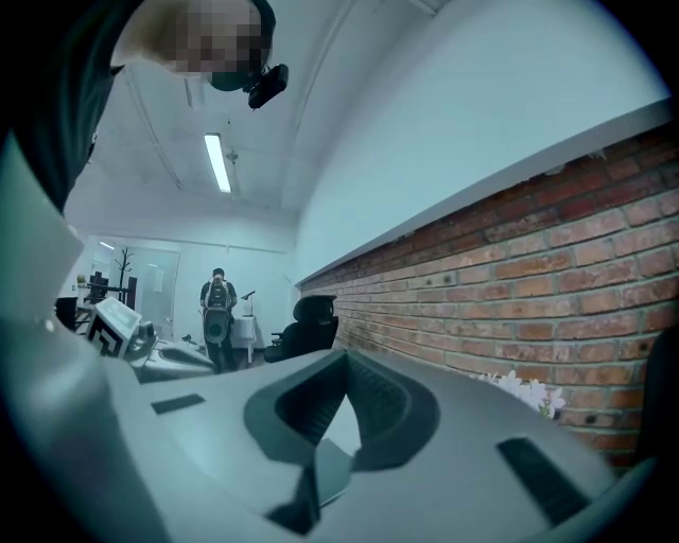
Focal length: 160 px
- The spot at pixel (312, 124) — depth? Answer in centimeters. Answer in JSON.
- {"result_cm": 163.7}
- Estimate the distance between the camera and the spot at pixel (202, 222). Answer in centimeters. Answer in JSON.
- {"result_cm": 272.9}
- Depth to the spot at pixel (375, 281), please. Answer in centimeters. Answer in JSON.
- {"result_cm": 98.1}
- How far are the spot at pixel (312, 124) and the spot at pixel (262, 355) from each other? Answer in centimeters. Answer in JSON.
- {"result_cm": 376.8}
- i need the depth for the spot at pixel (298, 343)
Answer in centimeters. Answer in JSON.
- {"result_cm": 83.7}
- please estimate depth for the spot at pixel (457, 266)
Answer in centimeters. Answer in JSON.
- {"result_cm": 51.0}
